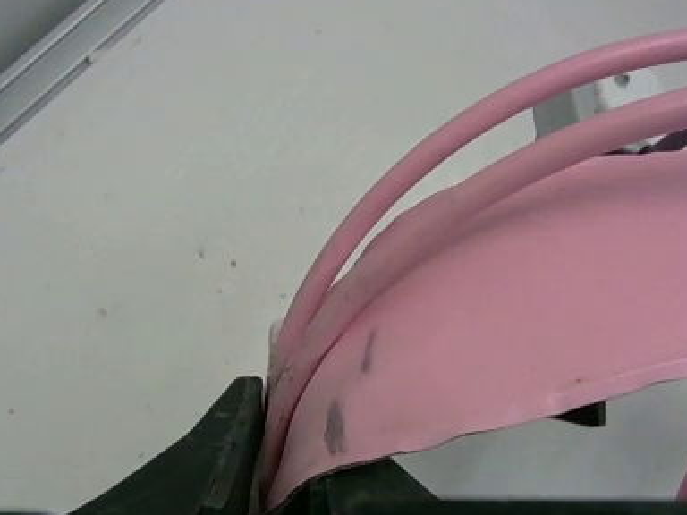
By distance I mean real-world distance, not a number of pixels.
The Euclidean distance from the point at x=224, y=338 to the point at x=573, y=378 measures 18.2 in.
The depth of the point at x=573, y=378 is 3.6 in.
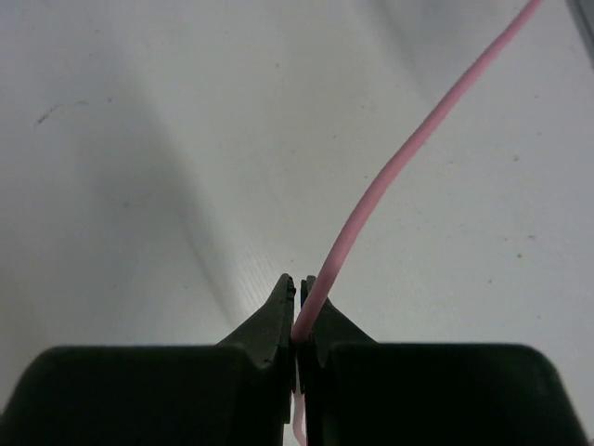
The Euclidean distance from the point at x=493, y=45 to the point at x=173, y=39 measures 13.3 in.
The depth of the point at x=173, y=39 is 12.7 in.
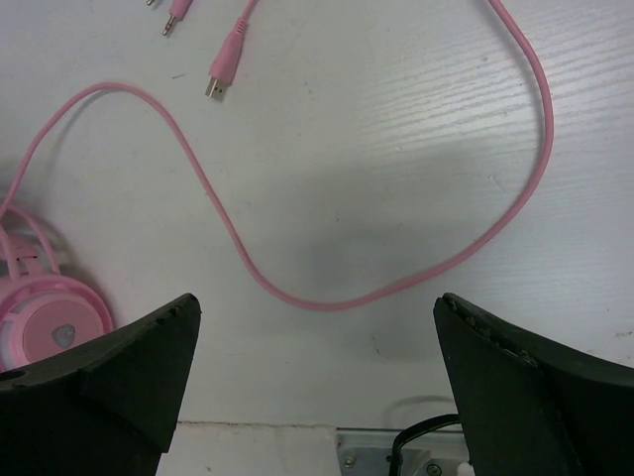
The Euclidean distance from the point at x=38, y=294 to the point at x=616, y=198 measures 15.0 in.
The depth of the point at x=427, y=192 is 9.1 in.
